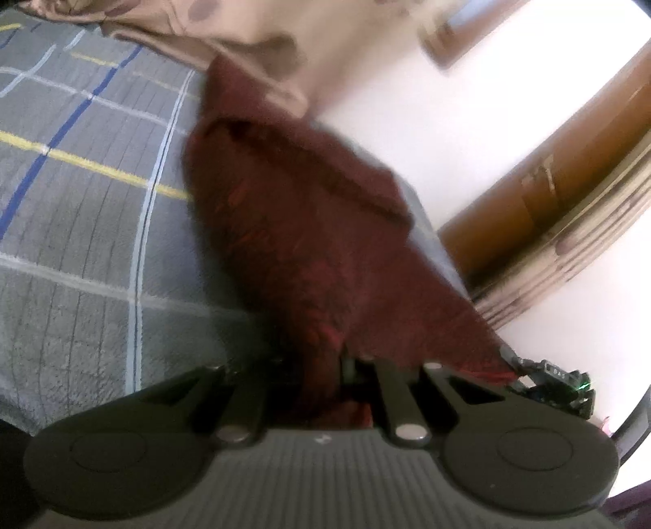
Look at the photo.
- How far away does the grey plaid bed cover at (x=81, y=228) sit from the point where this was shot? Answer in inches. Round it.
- Around 6 inches
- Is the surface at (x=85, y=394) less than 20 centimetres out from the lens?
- Yep
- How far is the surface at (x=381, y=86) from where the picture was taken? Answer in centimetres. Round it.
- Around 61 centimetres
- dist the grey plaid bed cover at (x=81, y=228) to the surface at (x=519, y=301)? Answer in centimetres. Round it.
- Around 161 centimetres
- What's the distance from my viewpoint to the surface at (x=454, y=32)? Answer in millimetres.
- Around 494 millimetres
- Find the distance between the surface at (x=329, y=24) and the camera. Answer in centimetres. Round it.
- Around 44 centimetres
